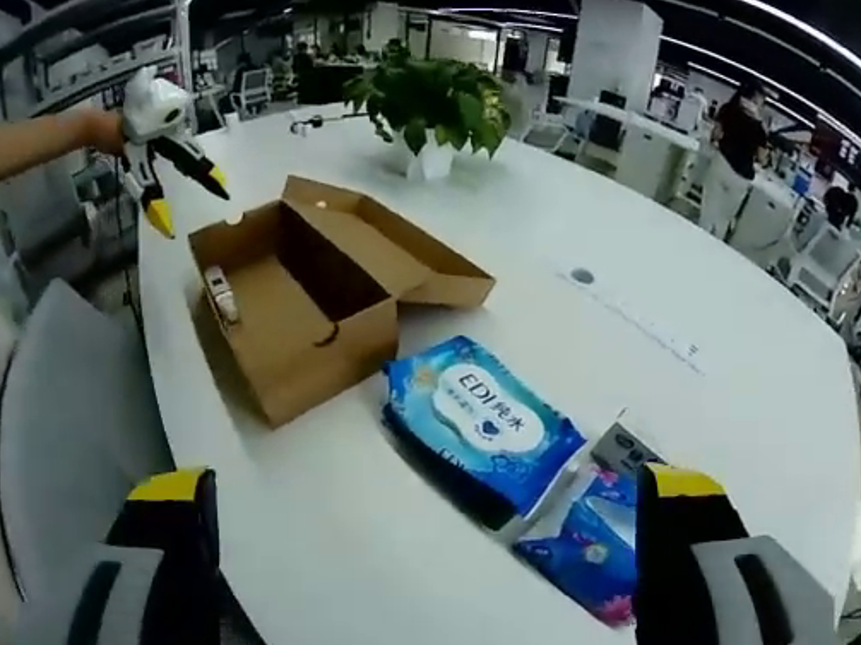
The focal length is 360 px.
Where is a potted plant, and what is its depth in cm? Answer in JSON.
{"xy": [442, 106], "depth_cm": 63.8}
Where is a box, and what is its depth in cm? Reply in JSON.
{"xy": [319, 262], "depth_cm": 43.9}
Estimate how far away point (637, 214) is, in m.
0.756
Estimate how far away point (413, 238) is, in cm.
52.0
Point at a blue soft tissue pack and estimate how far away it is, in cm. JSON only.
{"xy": [490, 442], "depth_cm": 27.4}
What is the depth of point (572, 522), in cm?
21.8
